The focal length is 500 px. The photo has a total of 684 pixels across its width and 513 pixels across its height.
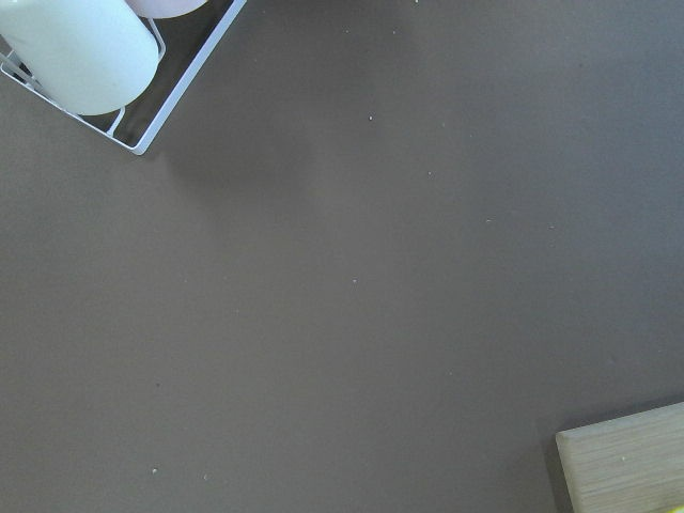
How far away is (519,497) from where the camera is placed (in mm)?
371

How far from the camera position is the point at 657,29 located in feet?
1.383

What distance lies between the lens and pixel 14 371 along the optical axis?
377 millimetres

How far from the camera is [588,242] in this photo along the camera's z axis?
397 millimetres

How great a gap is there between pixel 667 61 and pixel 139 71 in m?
0.419

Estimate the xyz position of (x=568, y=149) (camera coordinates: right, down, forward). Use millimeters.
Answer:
(185, -90, 407)

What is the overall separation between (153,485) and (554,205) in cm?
37.7

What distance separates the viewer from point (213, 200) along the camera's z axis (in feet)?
1.303

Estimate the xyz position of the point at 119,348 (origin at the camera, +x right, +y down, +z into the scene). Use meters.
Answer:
(-0.171, 0.069, 0.381)

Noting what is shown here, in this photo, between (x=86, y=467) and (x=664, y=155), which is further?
(x=664, y=155)

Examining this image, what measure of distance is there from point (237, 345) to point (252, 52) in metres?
0.240

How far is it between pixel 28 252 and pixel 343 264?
0.248m

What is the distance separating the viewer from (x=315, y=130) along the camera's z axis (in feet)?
1.331

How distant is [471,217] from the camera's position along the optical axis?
1.307 feet

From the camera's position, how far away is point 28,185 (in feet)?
1.301

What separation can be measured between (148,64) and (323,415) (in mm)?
273

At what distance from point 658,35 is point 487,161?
0.189 meters

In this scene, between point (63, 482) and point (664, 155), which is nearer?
point (63, 482)

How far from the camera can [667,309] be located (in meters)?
0.391

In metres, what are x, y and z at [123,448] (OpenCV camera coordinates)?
(-0.164, 0.141, 0.371)
